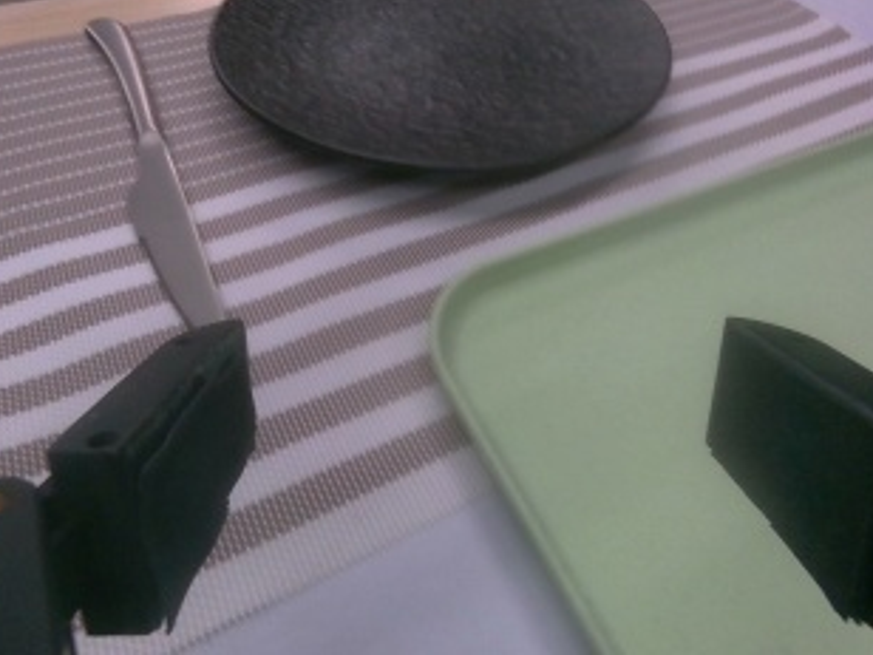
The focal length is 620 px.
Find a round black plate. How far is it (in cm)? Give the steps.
Location: (449, 72)
Opposite edges: (216, 73), (667, 73)
Size in pixels = 667 − 216 = 451 px
True size ≈ 19.2 cm
Depth = focal length × true size ÷ size in pixels = 620 × 19.2 ÷ 451 = 26.4 cm
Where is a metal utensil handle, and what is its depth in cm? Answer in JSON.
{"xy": [106, 32], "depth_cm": 29.9}
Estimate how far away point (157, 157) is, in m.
0.245
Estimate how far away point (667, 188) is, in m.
0.252
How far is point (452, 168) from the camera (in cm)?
22.3
